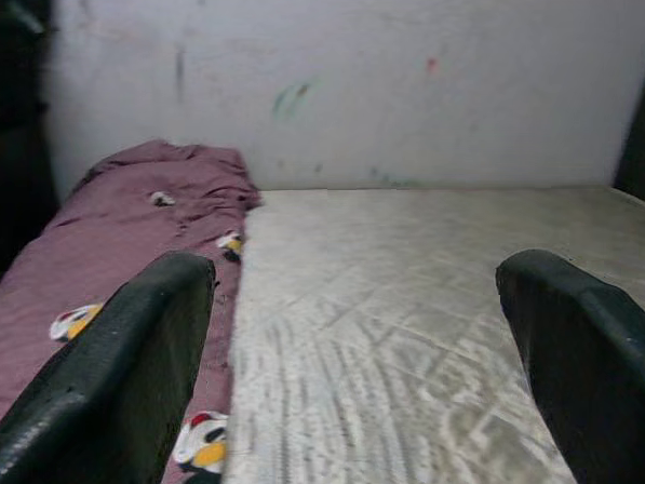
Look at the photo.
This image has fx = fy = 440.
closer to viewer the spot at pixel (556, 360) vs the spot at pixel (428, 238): The spot at pixel (556, 360)
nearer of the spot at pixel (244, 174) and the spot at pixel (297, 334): The spot at pixel (297, 334)
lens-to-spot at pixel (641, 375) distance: 0.061 meters
